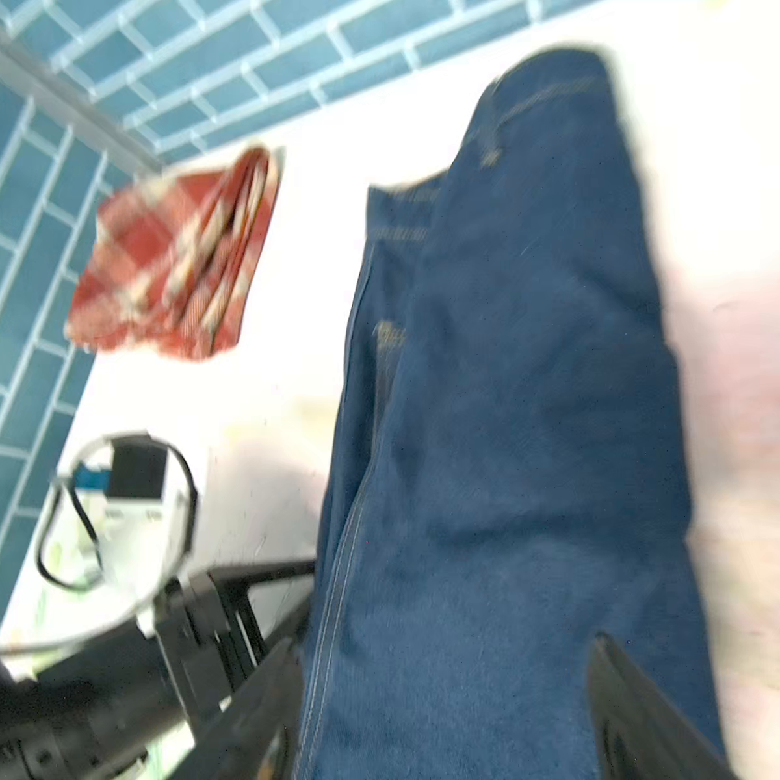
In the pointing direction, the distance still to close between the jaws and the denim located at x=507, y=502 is 4.6 inches.
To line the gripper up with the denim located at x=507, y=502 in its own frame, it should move 1.5 inches to the right and 2.1 inches down.
